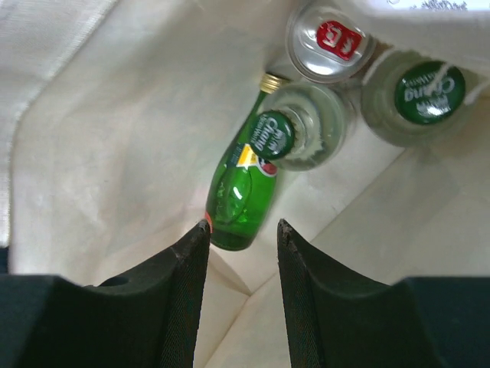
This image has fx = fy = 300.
Question: If the green bottle at (242,188) is ranked as less distant from the camera than the green cap at (271,129), is that ranking correct or wrong?
Answer: wrong

Question: In a nearest-first ordering of the green bottle at (242,188) and the green cap at (271,129) by distance from the camera, would placing the green cap at (271,129) first be wrong or correct?
Answer: correct

